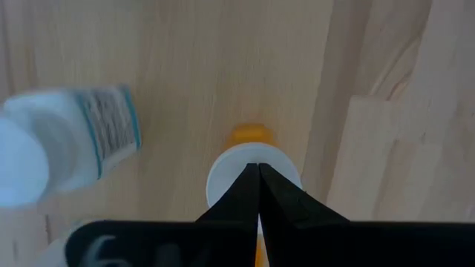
What's the left-right and up-down distance between where the gripper is pointing and the bottle in inches? 3.4 left and 0.8 up
Say whether the white cap at pixel (24, 159) is less than 5.6 inches from the pincer tips. yes
From where this photo was taken, how far away is the bottle in inches? 4.3
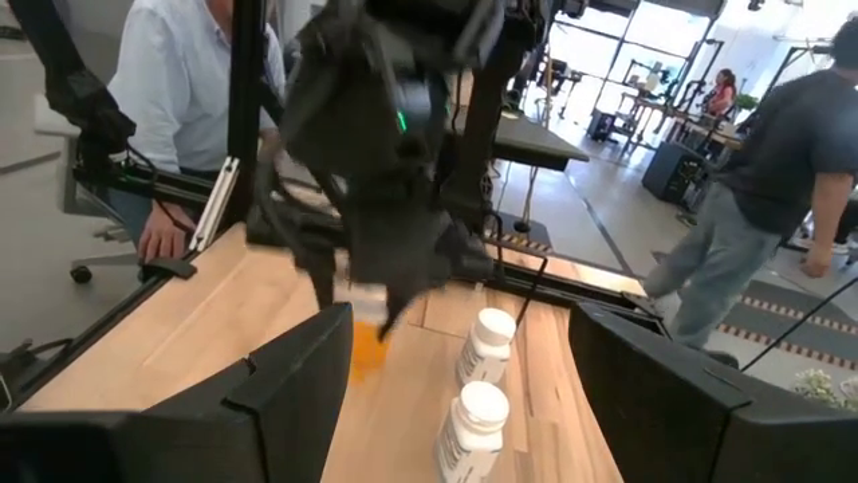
What's the left-right and up-down distance between where the gripper is pointing and the whitish medicine bottle at pixel (469, 444) in inches? 0.8 right and 8.1 down
Say whether the white cap at pixel (496, 322) is less than 5.6 inches from the pincer tips. no
From where this photo was taken, how far away is the whitish medicine bottle at pixel (469, 444) in inches? 13.1
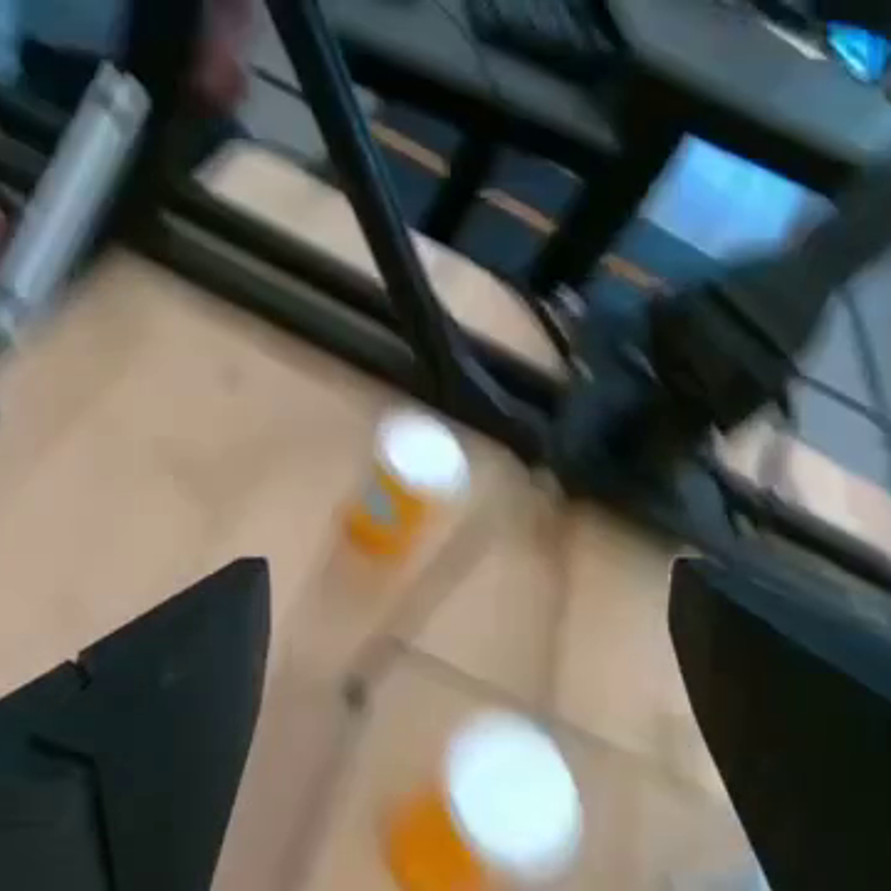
What's the left-right and up-down distance between where the gripper is pointing and the white cap at pixel (506, 770) in inches? 0.8 right and 5.2 down
From where this photo was taken, how far away is the white cap at pixel (506, 770) in inches? 10.2
